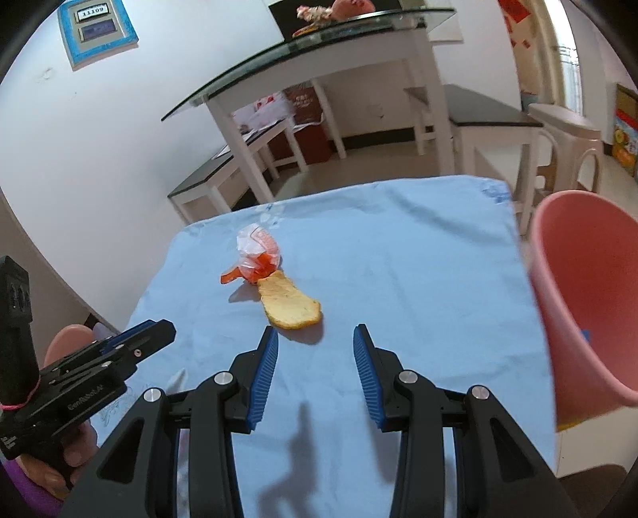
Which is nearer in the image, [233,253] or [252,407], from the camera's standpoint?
[252,407]

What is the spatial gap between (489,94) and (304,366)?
1905 mm

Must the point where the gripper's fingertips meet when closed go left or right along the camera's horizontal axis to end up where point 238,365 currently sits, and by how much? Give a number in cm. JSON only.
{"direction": "left", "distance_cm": 3.2}

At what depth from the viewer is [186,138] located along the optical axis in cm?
106.5

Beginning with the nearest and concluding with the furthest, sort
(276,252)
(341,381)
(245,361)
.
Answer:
(245,361) < (341,381) < (276,252)

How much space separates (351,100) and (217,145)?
963 mm

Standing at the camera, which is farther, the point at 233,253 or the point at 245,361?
the point at 233,253

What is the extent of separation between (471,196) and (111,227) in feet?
3.815

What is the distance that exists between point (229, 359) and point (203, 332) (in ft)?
0.183

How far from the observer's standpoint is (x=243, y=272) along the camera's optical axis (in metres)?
0.234

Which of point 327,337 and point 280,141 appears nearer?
point 327,337

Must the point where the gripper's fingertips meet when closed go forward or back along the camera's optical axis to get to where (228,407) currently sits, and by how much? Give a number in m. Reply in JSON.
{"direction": "back", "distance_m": 0.063}

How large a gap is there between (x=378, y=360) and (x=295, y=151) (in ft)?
5.629

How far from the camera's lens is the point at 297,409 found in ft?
0.501

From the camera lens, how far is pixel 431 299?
0.572 feet

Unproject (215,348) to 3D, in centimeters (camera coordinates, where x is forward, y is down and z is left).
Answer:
(21.9, 7.7, 10.1)

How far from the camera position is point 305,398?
157 mm

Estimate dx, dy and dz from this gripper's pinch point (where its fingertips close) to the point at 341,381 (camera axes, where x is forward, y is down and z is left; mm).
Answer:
(29, 41, -15)

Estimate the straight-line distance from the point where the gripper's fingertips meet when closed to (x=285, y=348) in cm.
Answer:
7.6

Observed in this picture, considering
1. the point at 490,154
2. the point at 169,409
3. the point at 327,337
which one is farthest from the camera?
the point at 490,154

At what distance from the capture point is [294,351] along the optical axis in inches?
7.45

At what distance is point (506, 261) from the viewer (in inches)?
6.23

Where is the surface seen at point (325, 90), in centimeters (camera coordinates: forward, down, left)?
(138.2, -126.2, -5.7)

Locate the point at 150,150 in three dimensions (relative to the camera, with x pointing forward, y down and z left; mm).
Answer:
(875, -580, 806)

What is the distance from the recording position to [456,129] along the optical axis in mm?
503

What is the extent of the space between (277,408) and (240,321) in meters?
0.102

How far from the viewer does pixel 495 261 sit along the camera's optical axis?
6.51 inches
